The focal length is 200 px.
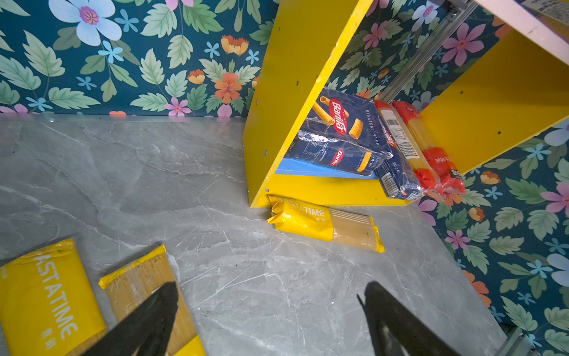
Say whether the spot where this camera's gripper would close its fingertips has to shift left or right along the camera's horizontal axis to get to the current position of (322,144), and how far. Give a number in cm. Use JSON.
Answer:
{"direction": "right", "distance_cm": 8.0}

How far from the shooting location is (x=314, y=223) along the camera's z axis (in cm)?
43.8

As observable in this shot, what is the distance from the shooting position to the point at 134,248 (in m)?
0.337

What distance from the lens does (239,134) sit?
21.56 inches

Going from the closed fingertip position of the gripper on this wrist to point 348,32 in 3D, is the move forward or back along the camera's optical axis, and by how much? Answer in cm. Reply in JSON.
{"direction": "forward", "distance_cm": 8.2}

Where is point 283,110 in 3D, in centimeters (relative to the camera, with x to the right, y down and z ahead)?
(1.5, -9.5, 29.3)

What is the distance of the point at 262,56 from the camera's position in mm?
485

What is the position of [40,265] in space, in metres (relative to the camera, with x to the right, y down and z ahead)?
(-0.315, 0.108, 0.267)

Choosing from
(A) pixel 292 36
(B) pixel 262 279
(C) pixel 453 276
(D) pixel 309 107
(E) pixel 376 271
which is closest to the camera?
(D) pixel 309 107

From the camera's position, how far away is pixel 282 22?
302mm

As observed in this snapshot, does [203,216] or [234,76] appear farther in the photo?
[234,76]

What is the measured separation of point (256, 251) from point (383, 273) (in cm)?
31.5

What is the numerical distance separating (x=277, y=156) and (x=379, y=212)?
424 mm

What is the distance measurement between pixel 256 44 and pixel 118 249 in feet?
1.555

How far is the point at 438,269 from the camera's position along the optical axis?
21.35 inches

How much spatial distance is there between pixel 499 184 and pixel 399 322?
0.730m

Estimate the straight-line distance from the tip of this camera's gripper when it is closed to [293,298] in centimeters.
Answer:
33.1

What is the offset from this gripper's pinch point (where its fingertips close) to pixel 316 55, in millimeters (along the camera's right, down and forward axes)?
(47, -175, 119)

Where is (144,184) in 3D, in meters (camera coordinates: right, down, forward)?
(-0.257, 0.008, 0.396)

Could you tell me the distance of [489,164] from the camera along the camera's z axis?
546mm

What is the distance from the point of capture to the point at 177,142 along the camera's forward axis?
471 millimetres

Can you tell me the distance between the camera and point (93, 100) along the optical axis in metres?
0.432

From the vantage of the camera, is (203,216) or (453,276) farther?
(453,276)

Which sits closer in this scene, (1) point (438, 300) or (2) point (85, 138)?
(2) point (85, 138)

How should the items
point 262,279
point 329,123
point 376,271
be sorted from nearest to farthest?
point 329,123, point 262,279, point 376,271

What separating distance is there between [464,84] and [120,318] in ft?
2.693

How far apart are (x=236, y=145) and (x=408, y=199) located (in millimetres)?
408
